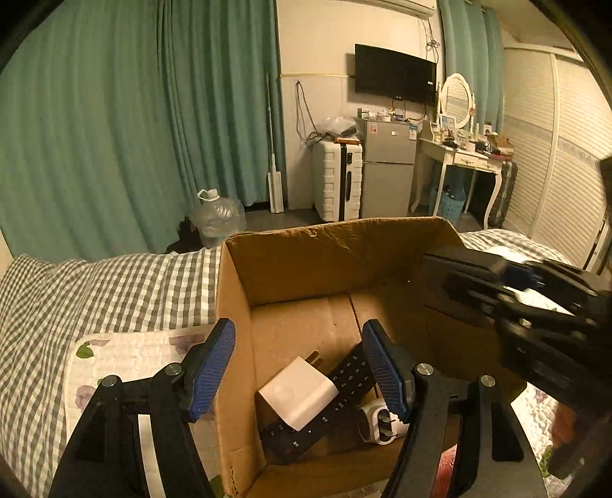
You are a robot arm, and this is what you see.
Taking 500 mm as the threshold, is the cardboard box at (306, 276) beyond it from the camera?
No.
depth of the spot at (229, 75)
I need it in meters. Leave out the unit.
1.328
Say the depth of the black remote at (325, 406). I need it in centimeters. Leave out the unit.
16.9
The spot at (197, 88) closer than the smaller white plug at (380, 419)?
No.
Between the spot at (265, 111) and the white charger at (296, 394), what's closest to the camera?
white charger at (296, 394)
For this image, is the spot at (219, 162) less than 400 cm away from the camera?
Yes.
